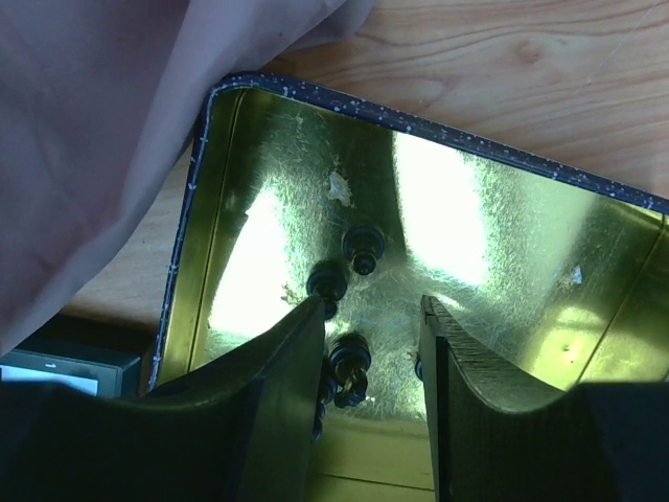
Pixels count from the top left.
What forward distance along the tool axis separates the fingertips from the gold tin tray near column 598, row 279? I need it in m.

0.029 m.

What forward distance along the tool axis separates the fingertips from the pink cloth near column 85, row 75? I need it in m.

0.020 m.

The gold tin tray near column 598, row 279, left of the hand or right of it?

Right.

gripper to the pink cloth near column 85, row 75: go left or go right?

Left.

